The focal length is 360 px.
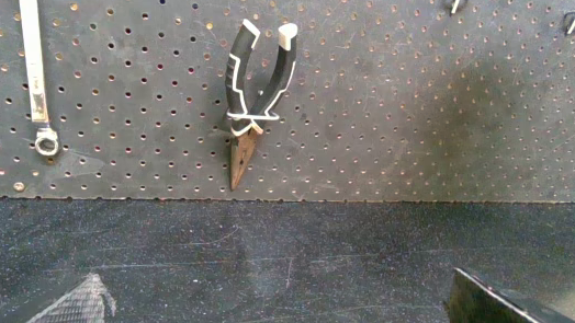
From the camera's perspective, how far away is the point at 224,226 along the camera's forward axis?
0.34 m

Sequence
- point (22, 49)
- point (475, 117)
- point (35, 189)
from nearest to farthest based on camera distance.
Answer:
point (22, 49), point (35, 189), point (475, 117)

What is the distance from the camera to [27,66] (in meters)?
0.27

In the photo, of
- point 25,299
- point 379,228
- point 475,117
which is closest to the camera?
point 25,299

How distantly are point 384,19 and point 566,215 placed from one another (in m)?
0.39

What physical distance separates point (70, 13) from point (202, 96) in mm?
120

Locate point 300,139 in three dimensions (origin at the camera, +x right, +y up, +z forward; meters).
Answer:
(0.012, 0.022, 0.365)

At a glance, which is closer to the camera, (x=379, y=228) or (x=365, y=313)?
(x=365, y=313)

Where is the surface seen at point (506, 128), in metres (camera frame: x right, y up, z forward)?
(0.260, 0.039, 0.437)

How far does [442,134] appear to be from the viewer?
0.41 meters

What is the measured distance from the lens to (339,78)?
0.35 metres

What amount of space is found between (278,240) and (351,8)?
0.22m

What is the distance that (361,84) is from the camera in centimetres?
36.0

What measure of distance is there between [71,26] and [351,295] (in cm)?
31.3

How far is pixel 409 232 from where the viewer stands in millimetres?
388

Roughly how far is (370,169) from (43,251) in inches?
12.67

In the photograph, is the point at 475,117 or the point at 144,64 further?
the point at 475,117

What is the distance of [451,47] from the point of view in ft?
1.22

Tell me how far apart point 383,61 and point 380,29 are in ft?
0.10

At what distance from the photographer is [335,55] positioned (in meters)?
0.34

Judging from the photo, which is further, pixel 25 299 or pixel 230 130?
pixel 230 130

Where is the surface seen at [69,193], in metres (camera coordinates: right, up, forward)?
(-0.204, -0.030, 0.319)

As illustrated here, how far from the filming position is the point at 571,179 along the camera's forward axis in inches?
19.97
